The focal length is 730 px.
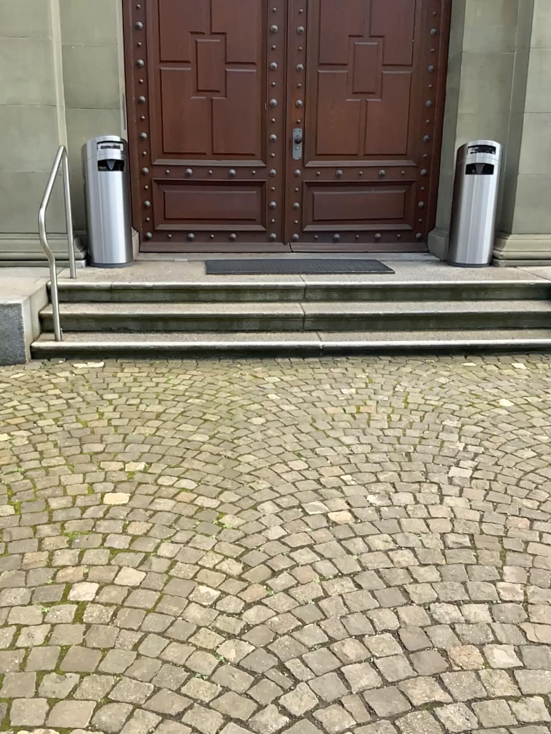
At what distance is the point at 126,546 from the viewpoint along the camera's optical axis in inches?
101

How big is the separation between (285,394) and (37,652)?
2.25 meters

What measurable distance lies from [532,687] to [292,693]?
0.64 metres

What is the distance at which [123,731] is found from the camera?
1.78m

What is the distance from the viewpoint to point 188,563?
2.47m

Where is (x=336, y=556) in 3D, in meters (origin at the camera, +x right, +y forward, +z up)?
(0.21, 2.53, -0.66)

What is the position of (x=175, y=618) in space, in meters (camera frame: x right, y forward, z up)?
(-0.30, 2.19, -0.75)

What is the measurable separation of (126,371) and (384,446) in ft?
5.97

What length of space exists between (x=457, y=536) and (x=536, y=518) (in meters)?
0.33

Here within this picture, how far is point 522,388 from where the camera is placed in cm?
410

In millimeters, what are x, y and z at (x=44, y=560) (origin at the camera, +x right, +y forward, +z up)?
(-784, 2470, -655)

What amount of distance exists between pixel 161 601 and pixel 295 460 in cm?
114

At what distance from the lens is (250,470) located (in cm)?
316

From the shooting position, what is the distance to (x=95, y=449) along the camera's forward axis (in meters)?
3.33

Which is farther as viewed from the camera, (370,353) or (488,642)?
(370,353)

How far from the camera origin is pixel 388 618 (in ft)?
7.25

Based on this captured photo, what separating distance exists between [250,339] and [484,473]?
81.6 inches

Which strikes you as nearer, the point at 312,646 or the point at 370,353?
the point at 312,646

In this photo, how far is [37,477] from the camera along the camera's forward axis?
3050mm

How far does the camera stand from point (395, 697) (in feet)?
6.25
